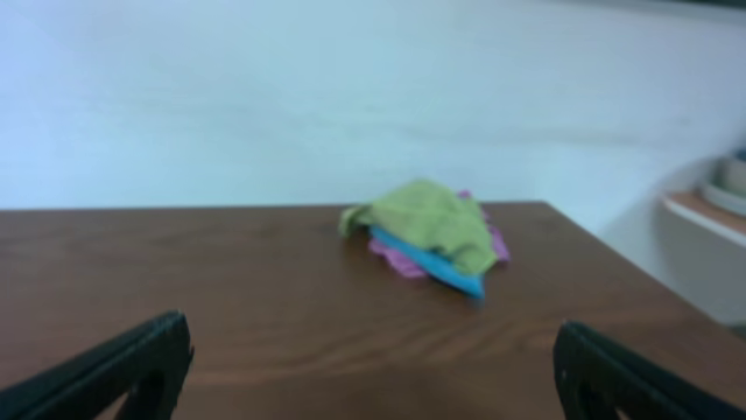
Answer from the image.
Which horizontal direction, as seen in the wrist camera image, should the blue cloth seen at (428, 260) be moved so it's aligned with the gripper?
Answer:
left
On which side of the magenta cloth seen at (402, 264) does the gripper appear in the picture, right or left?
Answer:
left
